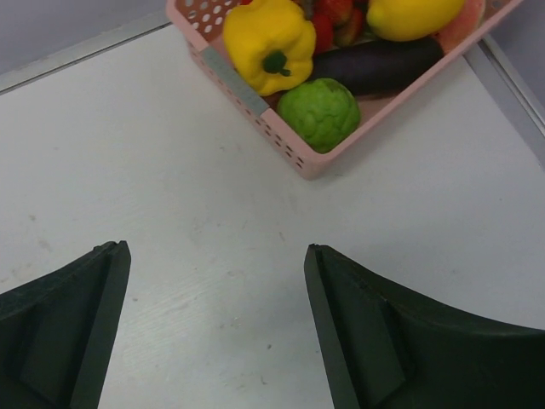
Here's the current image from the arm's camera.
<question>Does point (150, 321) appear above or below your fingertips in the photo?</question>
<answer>In the photo, point (150, 321) is below the fingertips.</answer>
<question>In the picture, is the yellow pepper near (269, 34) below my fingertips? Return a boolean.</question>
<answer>False.</answer>
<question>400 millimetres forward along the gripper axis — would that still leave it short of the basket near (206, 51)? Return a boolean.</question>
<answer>false</answer>
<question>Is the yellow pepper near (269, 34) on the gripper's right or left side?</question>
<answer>Right!</answer>
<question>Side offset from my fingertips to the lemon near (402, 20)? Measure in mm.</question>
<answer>Approximately 157 millimetres to the right.</answer>
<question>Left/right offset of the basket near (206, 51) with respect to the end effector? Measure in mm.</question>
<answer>My estimate is 11 millimetres to the left.</answer>
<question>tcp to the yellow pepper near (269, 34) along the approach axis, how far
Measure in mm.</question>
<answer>Around 199 millimetres to go.</answer>
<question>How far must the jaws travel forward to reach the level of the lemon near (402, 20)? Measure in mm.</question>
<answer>Something like 238 millimetres.</answer>
